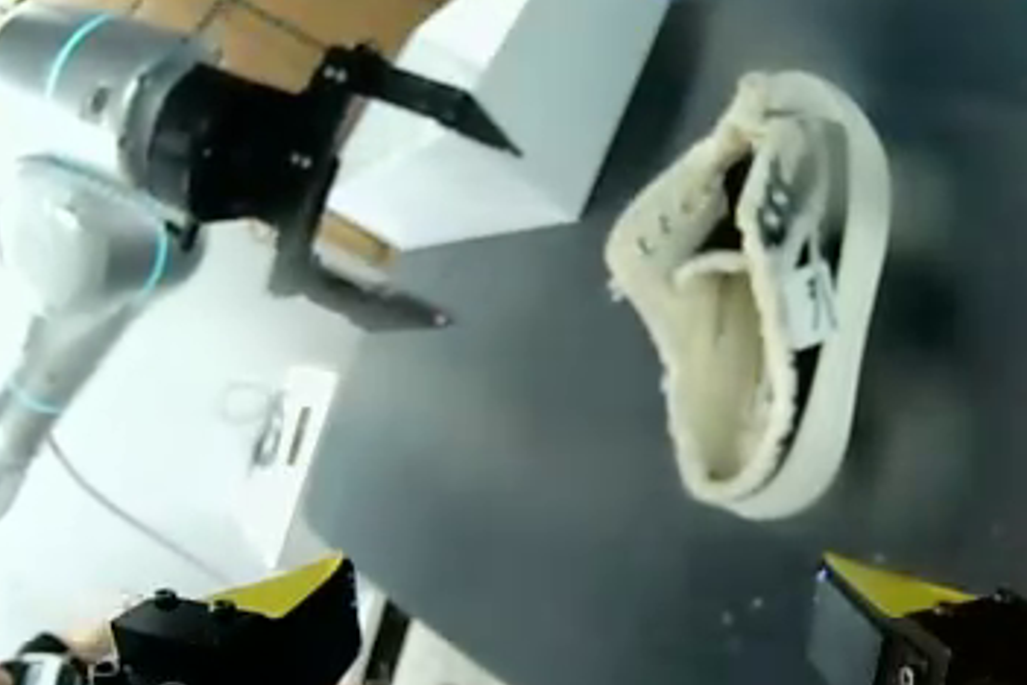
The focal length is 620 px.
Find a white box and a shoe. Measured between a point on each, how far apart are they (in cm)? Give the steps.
White box: pixel (545, 39), depth ≈ 49.2 cm
Shoe: pixel (715, 294), depth ≈ 31.2 cm
Offset in the image plane ≈ 26.3 cm
Depth offset = 49.2 − 31.2 = 18.0 cm
Total distance = √(offset in the image plane² + depth offset²) = √(26.3² + 18.0²) = 31.9 cm
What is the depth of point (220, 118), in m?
0.211
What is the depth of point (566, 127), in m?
0.516
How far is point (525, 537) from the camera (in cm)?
41.6
